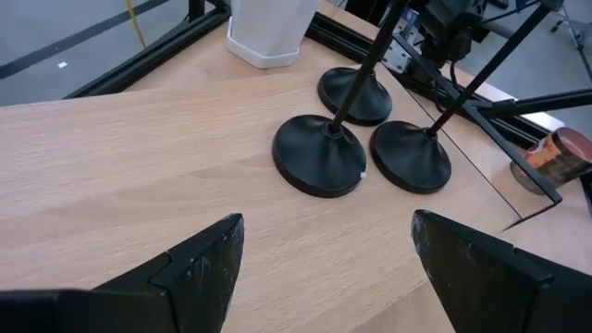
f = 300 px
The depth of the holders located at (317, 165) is 19.4 cm.
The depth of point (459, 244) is 8.0 cm.
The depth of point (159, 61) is 43.0 cm.
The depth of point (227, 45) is 48.6 cm.
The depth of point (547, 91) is 265.6 cm.
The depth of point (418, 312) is 32.4 cm.
